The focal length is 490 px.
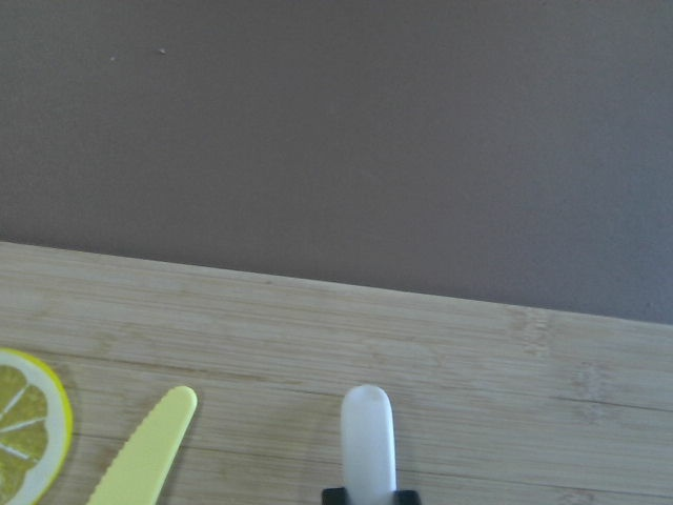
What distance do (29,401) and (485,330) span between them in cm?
16.2

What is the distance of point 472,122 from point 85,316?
0.610 ft

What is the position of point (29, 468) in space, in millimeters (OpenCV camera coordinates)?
(-98, 68, 156)

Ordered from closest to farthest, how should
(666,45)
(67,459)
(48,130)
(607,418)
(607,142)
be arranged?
(67,459) → (607,418) → (48,130) → (607,142) → (666,45)

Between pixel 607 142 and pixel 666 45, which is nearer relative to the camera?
pixel 607 142

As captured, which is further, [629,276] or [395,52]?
[395,52]

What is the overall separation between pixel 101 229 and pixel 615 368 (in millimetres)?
212

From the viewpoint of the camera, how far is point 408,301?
19.0 cm

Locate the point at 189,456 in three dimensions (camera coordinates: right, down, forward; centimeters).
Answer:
(-5.0, 6.8, 16.5)

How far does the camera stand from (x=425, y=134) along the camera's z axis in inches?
9.01

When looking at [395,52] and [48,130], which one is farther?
[395,52]

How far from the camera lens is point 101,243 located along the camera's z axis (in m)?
0.20

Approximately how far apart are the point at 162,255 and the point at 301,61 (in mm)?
113

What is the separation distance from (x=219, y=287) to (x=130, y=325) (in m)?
0.03

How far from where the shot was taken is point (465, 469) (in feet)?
0.57

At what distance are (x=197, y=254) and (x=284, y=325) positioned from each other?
50mm

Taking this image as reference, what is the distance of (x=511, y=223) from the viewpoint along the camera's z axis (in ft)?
0.72

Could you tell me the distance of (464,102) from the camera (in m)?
0.24

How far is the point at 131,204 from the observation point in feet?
0.67

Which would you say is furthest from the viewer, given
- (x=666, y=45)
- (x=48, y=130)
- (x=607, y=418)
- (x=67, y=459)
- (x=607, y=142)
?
(x=666, y=45)

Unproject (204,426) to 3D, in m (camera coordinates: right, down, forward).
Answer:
(-0.046, 0.059, 0.168)

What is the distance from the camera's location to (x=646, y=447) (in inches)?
7.14

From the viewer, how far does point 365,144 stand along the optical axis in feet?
0.73
